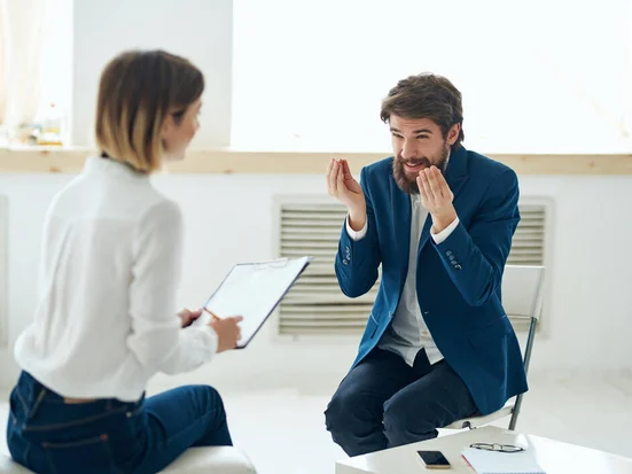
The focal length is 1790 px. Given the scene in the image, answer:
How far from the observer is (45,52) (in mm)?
6679

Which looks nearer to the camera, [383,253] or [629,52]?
[383,253]

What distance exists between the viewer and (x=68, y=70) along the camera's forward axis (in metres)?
6.58

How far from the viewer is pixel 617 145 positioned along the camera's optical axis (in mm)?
7413

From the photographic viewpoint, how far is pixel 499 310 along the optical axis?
4.24 m

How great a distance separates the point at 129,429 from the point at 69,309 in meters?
0.22

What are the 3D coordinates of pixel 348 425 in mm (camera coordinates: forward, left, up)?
(4113, -74, -432)

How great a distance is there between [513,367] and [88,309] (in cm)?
179

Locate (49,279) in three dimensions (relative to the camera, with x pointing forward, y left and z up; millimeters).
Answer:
(2827, 420, -67)

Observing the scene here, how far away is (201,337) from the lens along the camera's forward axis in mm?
3014

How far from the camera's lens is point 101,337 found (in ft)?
9.10

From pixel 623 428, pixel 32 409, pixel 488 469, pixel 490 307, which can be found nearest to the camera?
pixel 32 409

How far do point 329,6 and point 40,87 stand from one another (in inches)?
47.7

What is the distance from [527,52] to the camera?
735cm

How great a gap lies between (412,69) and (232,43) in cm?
88

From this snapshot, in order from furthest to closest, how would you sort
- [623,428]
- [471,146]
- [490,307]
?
[471,146] → [623,428] → [490,307]

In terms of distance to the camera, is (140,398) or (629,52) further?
(629,52)

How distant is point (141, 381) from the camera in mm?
2852

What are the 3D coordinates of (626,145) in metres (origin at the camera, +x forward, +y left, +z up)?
(7.41, -1.28, 0.38)

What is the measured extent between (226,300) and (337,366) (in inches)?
145

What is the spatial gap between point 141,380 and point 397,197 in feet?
5.29

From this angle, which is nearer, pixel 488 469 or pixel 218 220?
pixel 488 469

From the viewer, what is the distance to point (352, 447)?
13.7ft
